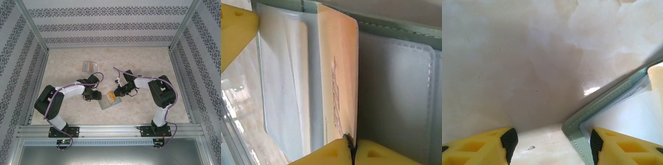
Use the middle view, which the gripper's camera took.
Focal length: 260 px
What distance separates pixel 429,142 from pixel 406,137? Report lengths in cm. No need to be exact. Approximately 1 centimeter
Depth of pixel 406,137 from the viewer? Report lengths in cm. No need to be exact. Approximately 9 centimeters
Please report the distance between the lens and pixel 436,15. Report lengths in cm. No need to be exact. Approximately 8 centimeters
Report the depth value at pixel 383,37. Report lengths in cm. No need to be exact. Approximately 9 centimeters
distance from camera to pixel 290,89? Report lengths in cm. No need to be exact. Approximately 16 centimeters
